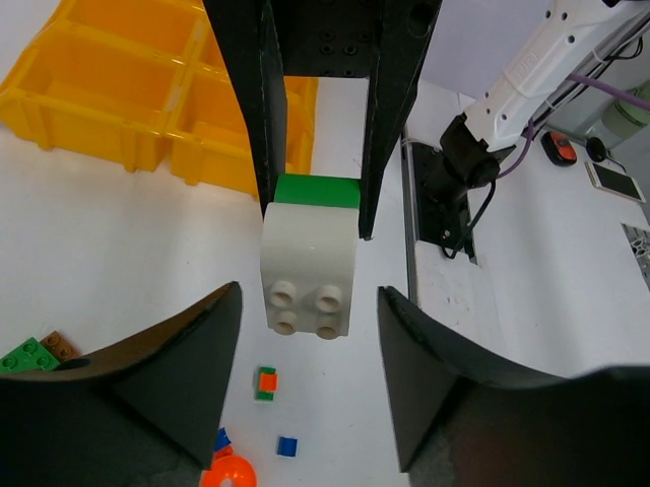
1. Which one is closer to the lens, point (380, 457) or point (143, 339), in this image?
A) point (143, 339)
B) point (380, 457)
A
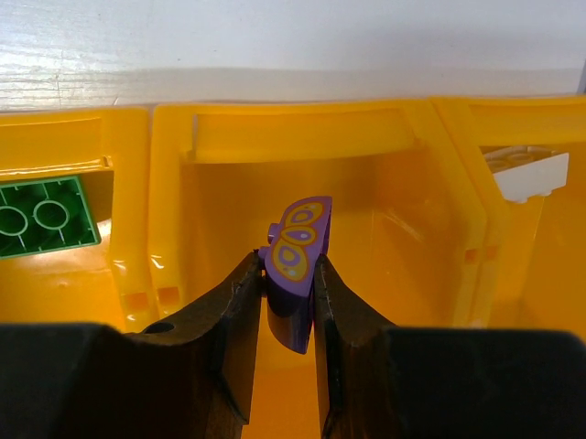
2. Which one is closer to the lens, point (284, 399) or point (233, 89), in this image?
A) point (284, 399)
B) point (233, 89)
B
